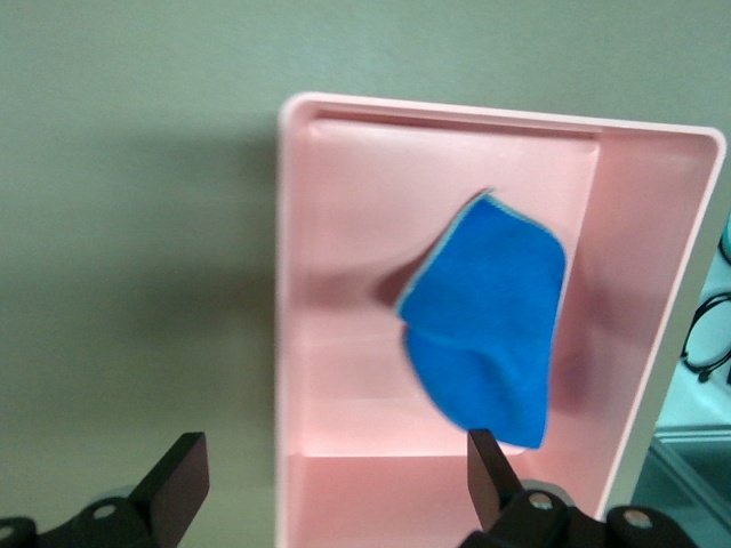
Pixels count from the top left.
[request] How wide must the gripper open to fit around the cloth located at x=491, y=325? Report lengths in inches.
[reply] Somewhere near 4.4 inches.
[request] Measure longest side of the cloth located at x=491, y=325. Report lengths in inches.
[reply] Estimated 7.2 inches.
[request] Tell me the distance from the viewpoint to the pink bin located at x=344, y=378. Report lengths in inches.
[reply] Close to 15.1 inches.
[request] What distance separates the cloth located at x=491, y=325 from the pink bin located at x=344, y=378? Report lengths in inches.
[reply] Looks like 5.6 inches.
